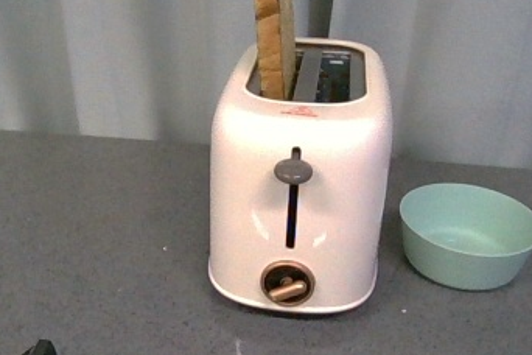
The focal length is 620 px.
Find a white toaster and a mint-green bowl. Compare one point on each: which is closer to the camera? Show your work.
White toaster: at (301, 164), depth ≈ 38.7 cm
Mint-green bowl: at (470, 235), depth ≈ 58.6 cm
Comparison: 38.7 < 58.6
Answer: white toaster
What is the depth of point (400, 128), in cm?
73.7
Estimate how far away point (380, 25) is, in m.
0.67
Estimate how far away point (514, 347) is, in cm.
46.1
